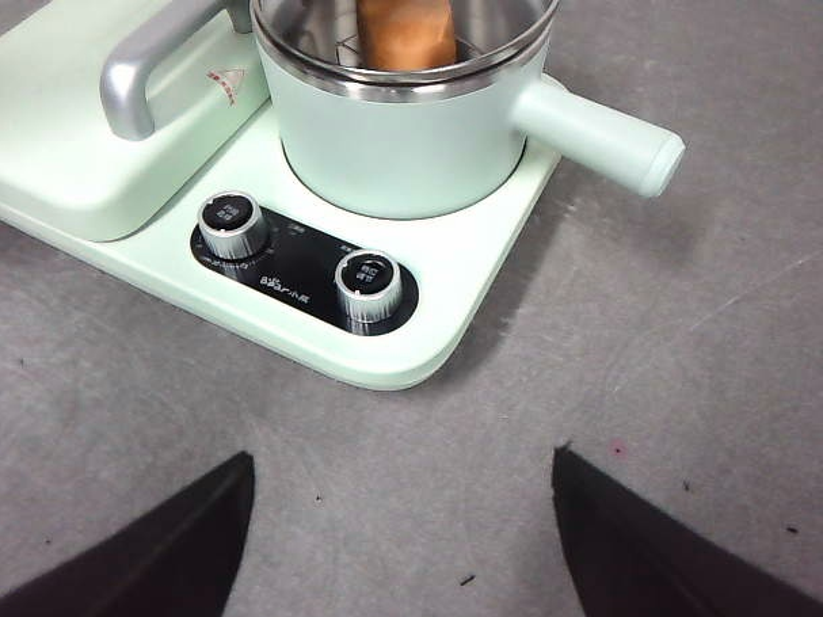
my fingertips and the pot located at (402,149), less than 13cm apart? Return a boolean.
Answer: false
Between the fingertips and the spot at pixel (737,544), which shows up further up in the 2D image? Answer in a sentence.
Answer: The fingertips are further up in the 2D image.
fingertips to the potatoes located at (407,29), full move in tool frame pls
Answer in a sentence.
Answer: The fingertips need to go 0.3cm to the right, 9.9cm up and 24.6cm forward.
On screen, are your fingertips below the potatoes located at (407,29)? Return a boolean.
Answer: True.
